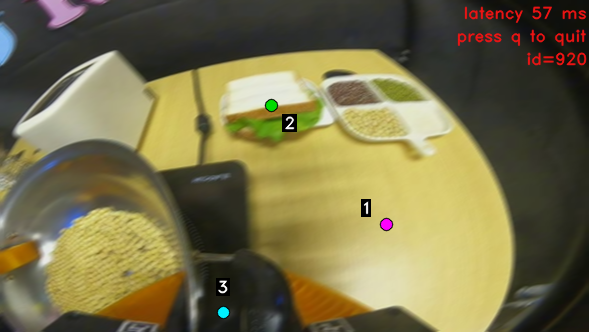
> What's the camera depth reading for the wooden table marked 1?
~19.1 centimeters
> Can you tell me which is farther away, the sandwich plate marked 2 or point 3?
The sandwich plate marked 2
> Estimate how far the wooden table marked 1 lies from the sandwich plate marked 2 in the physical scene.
~17.4 centimeters
